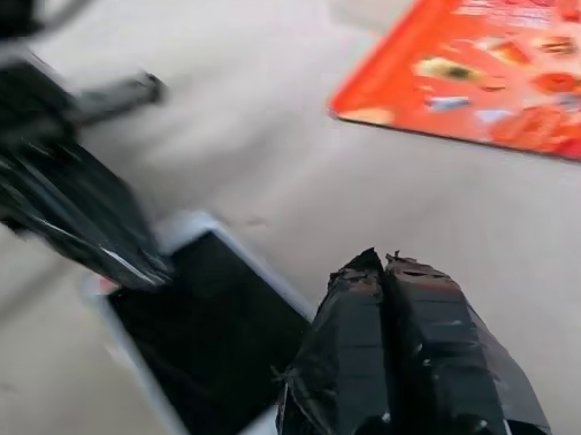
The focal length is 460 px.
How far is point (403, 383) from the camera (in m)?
0.066
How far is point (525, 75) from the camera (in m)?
0.225
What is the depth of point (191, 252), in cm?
19.4
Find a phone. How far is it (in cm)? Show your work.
Position in the image: (195, 357)
Edges: (150, 398), (309, 307)
Apparent size = √((309 - 150)² + (398 - 307)²) = 183 px
Actual size ≈ 6.2 cm
Depth = focal length × actual size / apparent size = 460 × 6.2 / 183 = 15.6 cm
